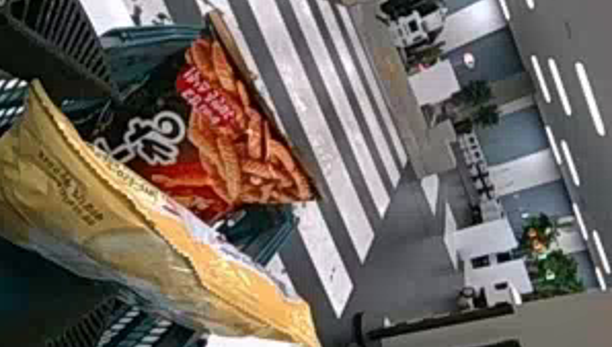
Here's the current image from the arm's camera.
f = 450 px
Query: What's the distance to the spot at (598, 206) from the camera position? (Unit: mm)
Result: Estimated at 10094 millimetres.
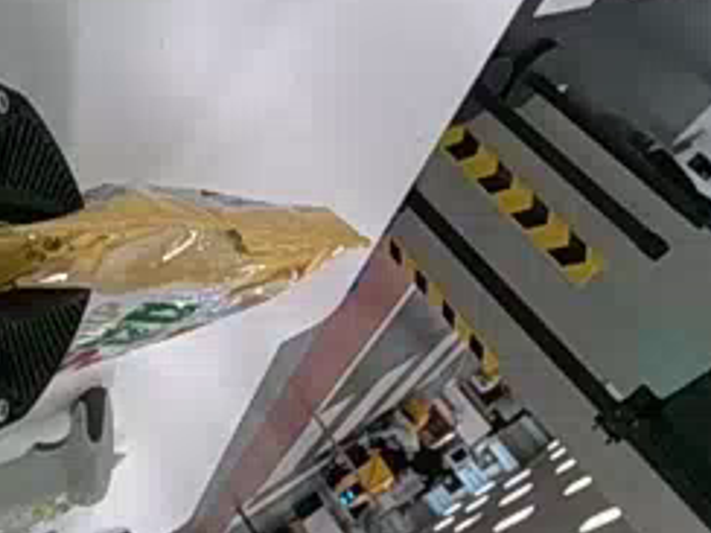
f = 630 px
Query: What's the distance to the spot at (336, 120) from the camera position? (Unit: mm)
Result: Estimated at 451 millimetres.
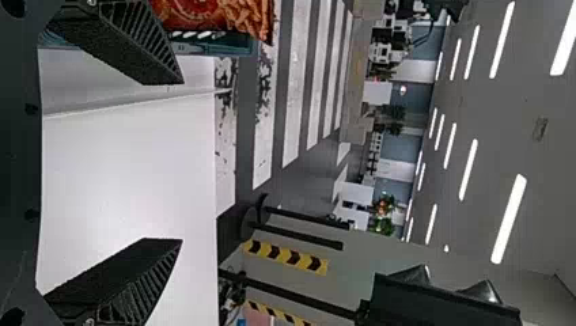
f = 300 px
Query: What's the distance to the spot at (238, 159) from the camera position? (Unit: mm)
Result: Estimated at 2386 millimetres.
